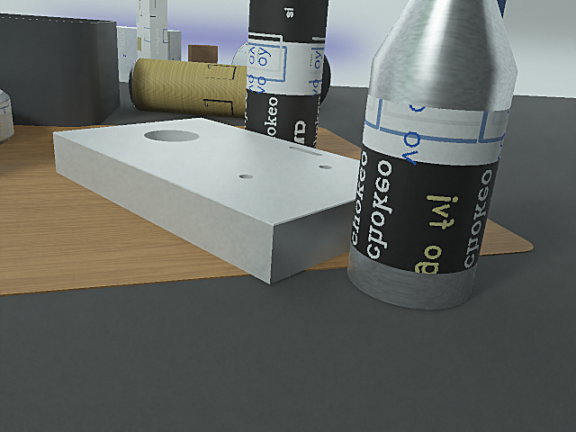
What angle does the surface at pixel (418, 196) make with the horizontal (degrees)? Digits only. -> 90
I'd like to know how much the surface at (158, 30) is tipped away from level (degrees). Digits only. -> 90
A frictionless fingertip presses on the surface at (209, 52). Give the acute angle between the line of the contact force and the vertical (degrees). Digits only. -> 90
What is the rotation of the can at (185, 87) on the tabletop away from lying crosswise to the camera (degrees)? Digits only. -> 3
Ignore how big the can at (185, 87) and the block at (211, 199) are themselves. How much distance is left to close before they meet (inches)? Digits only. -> 5
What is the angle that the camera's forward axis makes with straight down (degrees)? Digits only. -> 70
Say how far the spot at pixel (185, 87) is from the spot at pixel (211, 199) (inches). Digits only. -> 13
